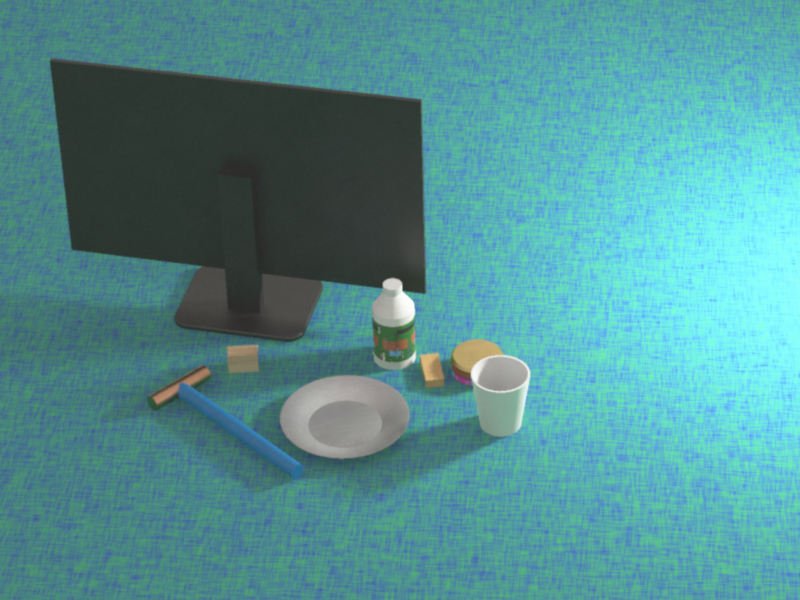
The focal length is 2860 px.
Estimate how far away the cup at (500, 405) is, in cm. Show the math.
Real span: about 12.4 cm
Edges: (500, 355), (500, 435)
Span in pixels = 435 - 355 = 80 px
Depth = focal length * real span / span in pixels = 2860 * 12.4 / 80 = 443.3 cm
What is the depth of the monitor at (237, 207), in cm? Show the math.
Real span: about 60.1 cm
Edges: (64, 188), (424, 228)
Span in pixels = sqrt((424 - 64)^2 + (228 - 188)^2) = 362 px
Depth = focal length * real span / span in pixels = 2860 * 60.1 / 362 = 474.8 cm
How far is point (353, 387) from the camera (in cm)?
453.0
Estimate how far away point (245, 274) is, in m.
4.65
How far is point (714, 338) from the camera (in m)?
4.63
